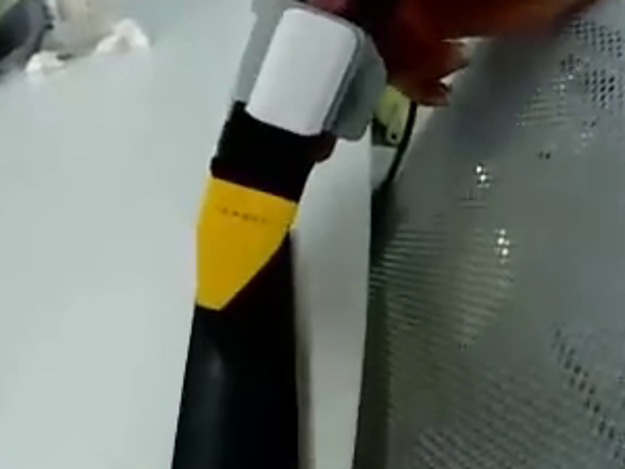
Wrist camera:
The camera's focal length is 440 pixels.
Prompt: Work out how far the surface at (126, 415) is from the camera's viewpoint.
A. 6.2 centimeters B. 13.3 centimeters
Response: B. 13.3 centimeters

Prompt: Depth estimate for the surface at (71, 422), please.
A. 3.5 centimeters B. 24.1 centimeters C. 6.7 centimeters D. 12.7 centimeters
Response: D. 12.7 centimeters

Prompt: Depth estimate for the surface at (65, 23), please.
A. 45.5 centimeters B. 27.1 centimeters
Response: A. 45.5 centimeters

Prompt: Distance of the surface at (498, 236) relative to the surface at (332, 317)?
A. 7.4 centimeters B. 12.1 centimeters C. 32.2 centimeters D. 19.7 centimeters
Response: A. 7.4 centimeters

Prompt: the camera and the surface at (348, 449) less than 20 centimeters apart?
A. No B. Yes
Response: B. Yes

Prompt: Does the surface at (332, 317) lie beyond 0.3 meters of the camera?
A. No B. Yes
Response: A. No

